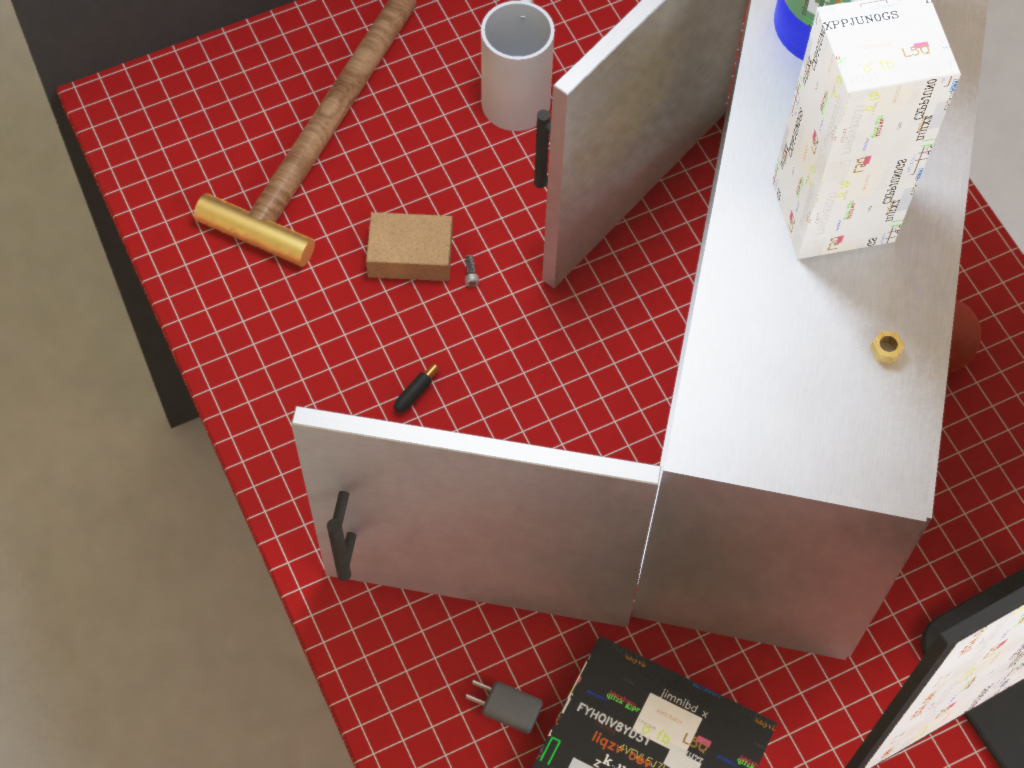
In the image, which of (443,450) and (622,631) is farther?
(622,631)

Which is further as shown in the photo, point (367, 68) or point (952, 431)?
point (367, 68)

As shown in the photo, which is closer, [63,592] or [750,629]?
[750,629]

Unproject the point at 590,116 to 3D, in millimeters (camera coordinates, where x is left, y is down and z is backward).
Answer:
(-62, -211, -1389)

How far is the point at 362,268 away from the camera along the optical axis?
62.69 inches

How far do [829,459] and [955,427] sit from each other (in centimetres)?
38.0

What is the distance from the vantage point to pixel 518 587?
4.597 ft

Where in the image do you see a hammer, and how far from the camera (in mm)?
(305,151), 1619 mm

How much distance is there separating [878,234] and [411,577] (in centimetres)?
46.4

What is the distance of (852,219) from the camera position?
1224mm

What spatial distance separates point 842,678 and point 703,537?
23.9 cm

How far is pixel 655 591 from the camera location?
1385 mm

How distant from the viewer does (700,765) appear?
1371 mm

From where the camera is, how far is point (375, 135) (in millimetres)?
1658

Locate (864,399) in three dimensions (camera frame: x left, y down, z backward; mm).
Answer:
(-242, 11, -1210)

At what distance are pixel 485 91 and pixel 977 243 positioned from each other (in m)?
0.473

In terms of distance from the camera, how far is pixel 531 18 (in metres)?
1.607

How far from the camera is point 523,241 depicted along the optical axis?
5.274 feet
